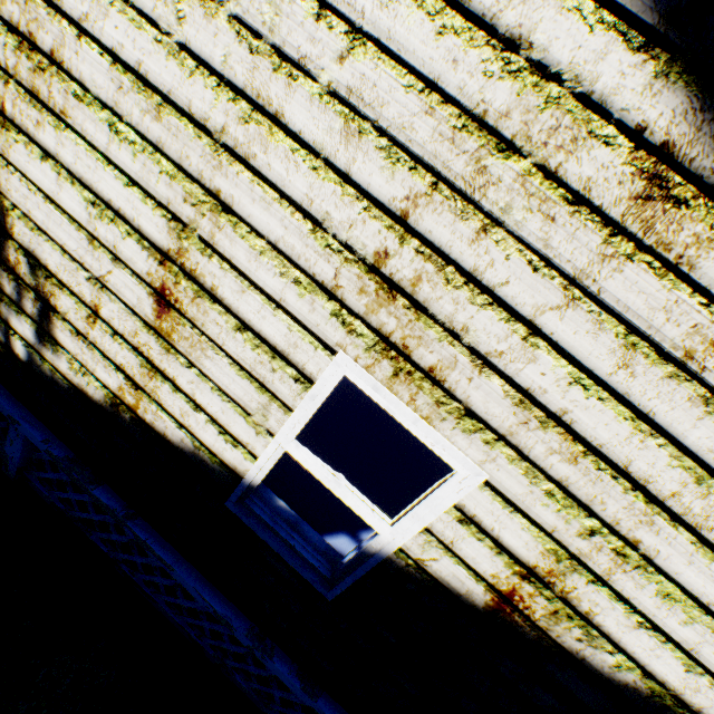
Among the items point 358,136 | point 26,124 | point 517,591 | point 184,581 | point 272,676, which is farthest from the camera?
point 272,676

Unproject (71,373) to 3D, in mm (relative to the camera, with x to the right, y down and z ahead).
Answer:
(-2255, 128, 2824)

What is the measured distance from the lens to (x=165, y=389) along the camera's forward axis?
99.4 inches

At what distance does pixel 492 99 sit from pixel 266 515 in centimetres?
281

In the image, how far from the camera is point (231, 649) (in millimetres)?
3365

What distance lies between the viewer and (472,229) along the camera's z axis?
1.58 m

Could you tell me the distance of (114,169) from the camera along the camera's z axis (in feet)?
6.97

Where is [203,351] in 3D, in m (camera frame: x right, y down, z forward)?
(-0.99, -0.03, 2.31)

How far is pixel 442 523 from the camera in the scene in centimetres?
208

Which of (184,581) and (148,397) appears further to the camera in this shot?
(184,581)

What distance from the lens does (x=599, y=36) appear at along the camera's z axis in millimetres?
1268

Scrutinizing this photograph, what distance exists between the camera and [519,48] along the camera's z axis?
135cm

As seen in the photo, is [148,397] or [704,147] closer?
[704,147]

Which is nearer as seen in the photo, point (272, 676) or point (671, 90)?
point (671, 90)

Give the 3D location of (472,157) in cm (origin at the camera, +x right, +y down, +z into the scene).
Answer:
(49, -84, 150)

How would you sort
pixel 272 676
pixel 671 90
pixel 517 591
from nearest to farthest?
pixel 671 90
pixel 517 591
pixel 272 676

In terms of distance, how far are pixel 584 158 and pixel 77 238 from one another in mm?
2923

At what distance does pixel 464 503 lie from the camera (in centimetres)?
199

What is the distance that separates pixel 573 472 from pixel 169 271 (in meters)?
2.52

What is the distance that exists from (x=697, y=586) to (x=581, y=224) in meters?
1.80

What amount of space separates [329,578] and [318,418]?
309 cm

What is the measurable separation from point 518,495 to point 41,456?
4.26 metres

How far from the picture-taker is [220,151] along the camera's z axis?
187 cm
